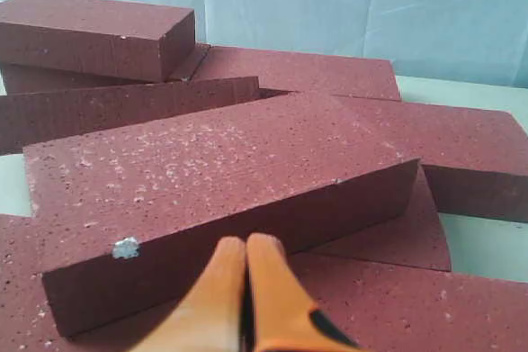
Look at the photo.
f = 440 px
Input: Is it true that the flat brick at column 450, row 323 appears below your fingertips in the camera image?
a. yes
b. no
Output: a. yes
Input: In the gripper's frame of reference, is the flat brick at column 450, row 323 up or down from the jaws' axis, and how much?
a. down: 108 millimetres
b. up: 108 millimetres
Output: a. down: 108 millimetres
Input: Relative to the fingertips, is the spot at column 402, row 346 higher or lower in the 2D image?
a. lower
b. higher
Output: a. lower
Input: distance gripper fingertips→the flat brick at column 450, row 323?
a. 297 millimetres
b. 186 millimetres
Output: b. 186 millimetres
